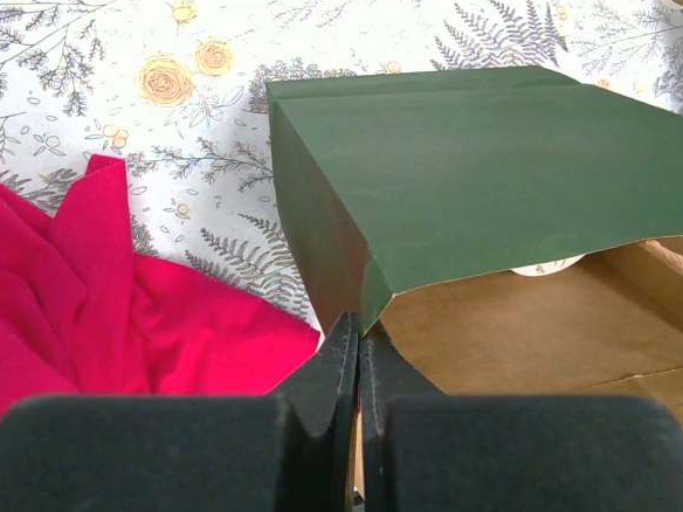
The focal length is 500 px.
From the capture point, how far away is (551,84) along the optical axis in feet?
1.06

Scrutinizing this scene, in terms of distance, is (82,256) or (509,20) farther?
(509,20)

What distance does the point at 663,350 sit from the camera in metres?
0.26

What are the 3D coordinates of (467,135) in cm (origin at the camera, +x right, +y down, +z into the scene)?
(5.7, -5.5, 22.4)

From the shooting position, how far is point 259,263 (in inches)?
14.96

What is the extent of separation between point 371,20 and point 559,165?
0.895 ft

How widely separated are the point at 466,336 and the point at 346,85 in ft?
0.56

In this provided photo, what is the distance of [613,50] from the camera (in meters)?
0.47

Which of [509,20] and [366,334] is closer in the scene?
[366,334]

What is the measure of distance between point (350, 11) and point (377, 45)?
0.111 ft

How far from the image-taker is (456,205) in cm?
16.1

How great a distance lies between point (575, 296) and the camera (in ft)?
1.00

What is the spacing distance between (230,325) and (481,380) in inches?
7.46

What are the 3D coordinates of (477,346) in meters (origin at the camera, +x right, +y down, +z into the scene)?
(0.073, 0.048, 0.265)

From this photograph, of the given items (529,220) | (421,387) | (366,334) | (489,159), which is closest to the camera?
(421,387)

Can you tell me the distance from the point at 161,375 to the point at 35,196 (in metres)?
0.15

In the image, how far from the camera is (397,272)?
127 mm

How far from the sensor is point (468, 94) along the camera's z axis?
0.966 feet

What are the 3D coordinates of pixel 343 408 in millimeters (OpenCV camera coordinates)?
(0, 24, 80)

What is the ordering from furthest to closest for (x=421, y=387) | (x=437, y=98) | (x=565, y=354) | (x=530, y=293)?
1. (x=530, y=293)
2. (x=437, y=98)
3. (x=565, y=354)
4. (x=421, y=387)

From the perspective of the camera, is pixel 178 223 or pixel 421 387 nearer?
pixel 421 387

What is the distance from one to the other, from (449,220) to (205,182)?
0.852 feet

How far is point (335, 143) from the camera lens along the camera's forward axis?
0.709ft
